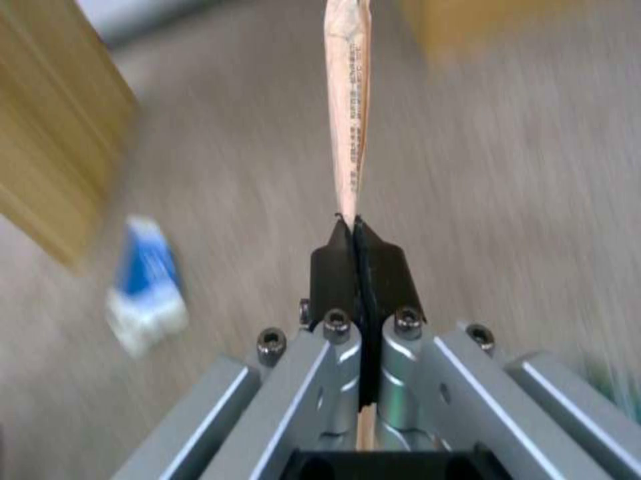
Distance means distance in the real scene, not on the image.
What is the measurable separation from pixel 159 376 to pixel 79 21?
60.3 centimetres

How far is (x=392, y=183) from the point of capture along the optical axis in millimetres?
432

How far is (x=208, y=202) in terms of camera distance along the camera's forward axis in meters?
0.511

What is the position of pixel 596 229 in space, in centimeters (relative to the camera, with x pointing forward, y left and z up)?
(33.5, -29.2, 1.0)

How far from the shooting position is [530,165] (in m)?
0.389

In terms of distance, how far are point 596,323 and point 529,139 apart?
0.625ft

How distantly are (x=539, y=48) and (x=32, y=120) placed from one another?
0.781m

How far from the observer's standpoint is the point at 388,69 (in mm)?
539

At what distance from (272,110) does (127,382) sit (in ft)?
1.268

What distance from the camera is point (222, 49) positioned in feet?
2.378

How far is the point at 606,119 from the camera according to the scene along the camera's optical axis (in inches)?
15.33

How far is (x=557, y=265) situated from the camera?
1.080 feet

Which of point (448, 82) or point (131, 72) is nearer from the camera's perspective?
point (448, 82)

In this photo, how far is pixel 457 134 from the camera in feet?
1.444

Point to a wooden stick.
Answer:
(347, 107)

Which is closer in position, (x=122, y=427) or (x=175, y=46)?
(x=122, y=427)

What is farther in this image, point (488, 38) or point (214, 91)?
point (214, 91)

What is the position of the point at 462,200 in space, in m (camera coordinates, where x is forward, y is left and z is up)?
(0.392, -0.173, 0.038)
